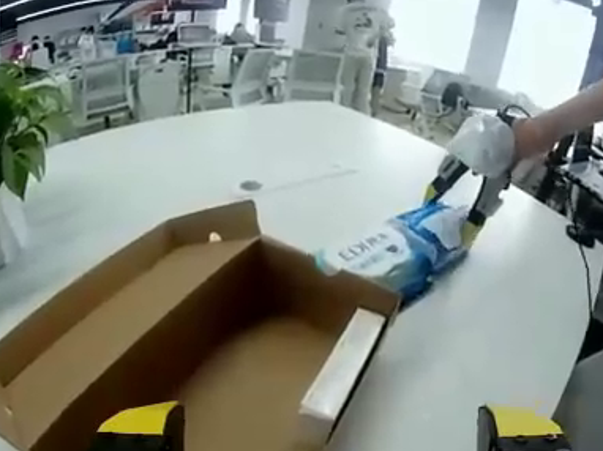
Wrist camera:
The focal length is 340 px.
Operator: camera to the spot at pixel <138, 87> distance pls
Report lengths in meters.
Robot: 2.64 m or so.
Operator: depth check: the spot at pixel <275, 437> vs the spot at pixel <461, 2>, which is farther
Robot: The more distant is the spot at pixel <461, 2>.
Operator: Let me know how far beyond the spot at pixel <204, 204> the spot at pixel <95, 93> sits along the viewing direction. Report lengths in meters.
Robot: The spot at pixel <95, 93> is 1.88 m farther back.
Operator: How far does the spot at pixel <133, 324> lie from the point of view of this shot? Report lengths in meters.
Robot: I'd estimate 0.24 m.
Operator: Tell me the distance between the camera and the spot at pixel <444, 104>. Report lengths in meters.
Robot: The camera is 4.09 m from the spot at pixel <444, 104>.
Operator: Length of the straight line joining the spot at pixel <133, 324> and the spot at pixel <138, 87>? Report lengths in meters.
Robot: Looks like 3.08 m.
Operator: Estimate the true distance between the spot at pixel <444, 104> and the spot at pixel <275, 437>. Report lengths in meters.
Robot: Somewhere around 4.70 m.
